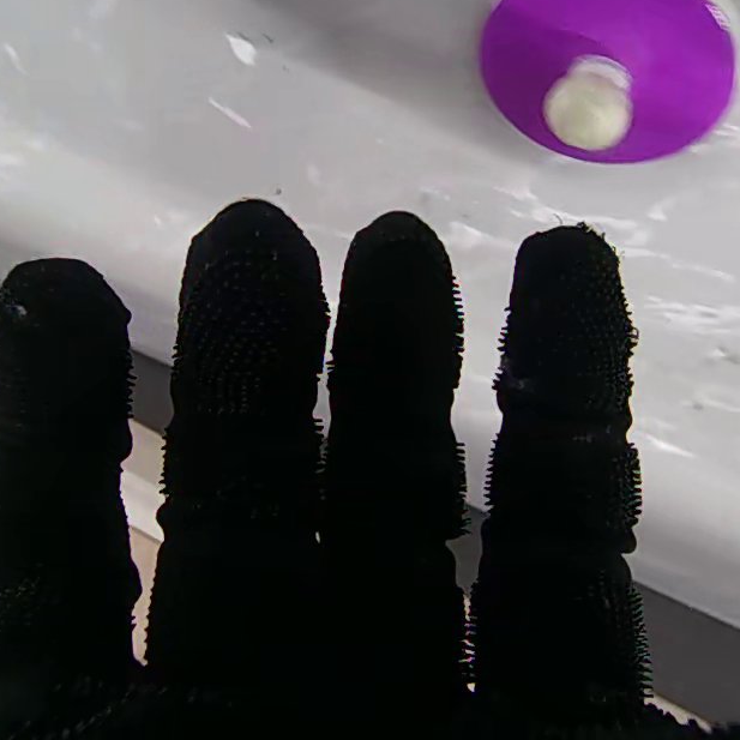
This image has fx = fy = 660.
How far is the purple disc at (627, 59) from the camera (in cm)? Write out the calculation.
Actual size ≈ 4.1 cm
Endpoints: (478, 54), (735, 64)
Size in the image = sqrt((735 - 478)^2 + (64 - 54)^2) = 257 px
Depth = focal length * actual size / size in the image = 660 * 4.1 / 257 = 10.5 cm
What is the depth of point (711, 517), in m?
0.28
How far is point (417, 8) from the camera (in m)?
0.12
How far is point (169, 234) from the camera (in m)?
0.27
